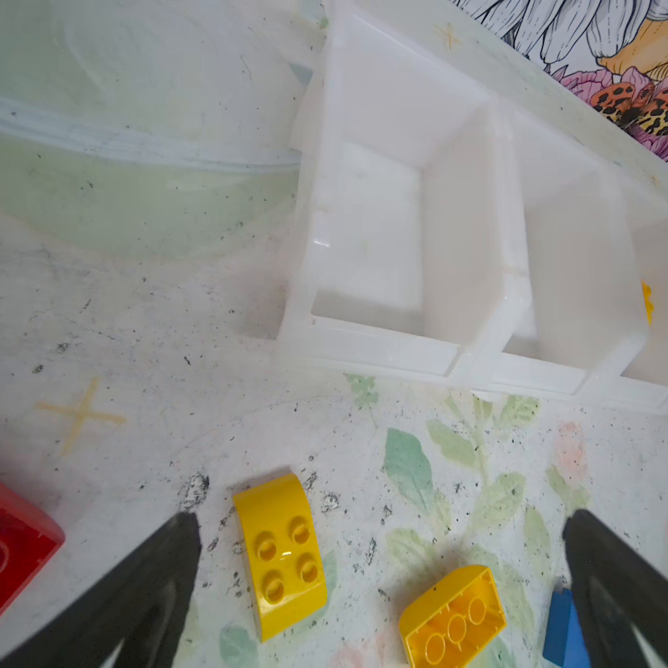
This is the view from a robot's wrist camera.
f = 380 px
**If you measured from the camera, would the small yellow lego at (x=273, y=506) or the white three-bin plastic tray be closer?**
The small yellow lego, by the look of it.

**How wide does the hand have to open to take the small yellow lego at (x=273, y=506)?**
3.2 cm, roughly.

